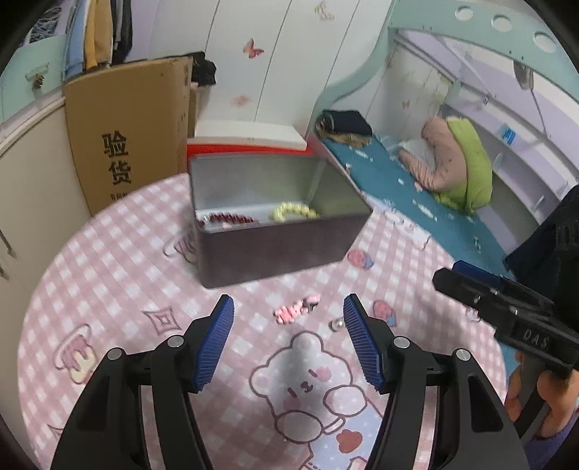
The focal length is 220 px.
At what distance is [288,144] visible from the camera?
1196 mm

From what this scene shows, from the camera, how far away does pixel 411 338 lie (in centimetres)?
18.3

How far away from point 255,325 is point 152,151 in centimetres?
75.5

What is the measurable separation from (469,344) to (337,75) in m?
1.58

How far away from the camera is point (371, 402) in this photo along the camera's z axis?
0.14 metres

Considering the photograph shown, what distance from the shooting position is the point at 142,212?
206 mm

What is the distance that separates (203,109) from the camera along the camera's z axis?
3.806 feet

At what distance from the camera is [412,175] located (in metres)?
1.29

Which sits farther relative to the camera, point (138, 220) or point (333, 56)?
point (333, 56)

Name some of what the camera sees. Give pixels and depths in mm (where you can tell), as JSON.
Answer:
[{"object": "blue cover", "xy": [413, 193], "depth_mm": 1118}, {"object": "pale yellow bead bracelet", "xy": [294, 209]}, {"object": "pink checked cloth", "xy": [108, 274], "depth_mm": 149}, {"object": "small silver ring", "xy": [337, 324]}, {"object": "cardboard carton", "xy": [130, 133], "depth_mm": 540}, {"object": "open dark metal box", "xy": [274, 249], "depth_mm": 165}]

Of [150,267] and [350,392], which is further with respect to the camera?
[150,267]

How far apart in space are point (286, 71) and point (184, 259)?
1417mm

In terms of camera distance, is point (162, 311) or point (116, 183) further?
point (116, 183)

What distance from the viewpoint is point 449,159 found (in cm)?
105.4

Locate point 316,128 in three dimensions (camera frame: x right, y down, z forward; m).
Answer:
(0.169, -0.763, 1.352)

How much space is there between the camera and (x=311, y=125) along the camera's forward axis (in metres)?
1.41

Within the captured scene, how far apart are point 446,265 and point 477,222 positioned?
147.6 cm

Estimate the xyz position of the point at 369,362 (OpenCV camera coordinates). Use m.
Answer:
(0.031, 0.047, 0.075)
